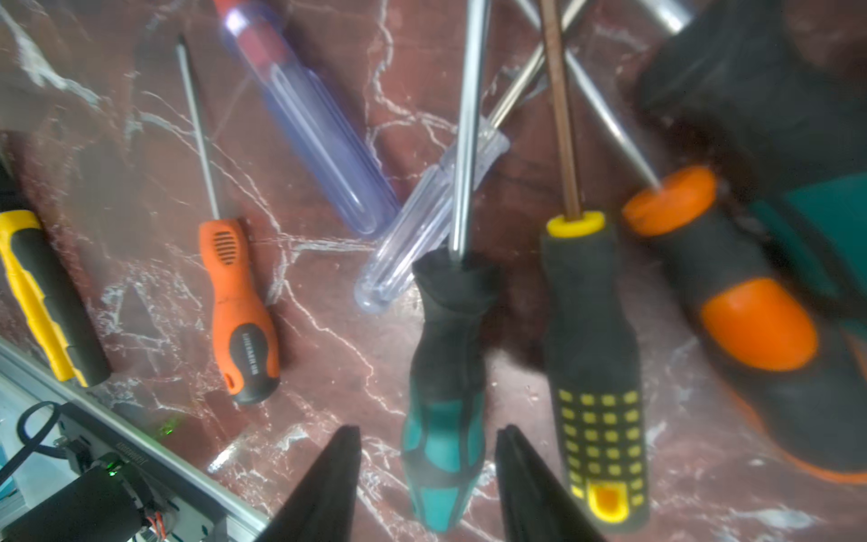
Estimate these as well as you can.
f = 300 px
(1) How big is the sideways gap from the hand to the screwdriver at x=245, y=335, and which way? A rough figure will do.
Solution: Should be 0.08m to the left.
(2) In the direction the fingers point, how far is the screwdriver at x=245, y=335 ahead of the jaws? A rough figure will do.
Solution: About 0.05m, forward only.
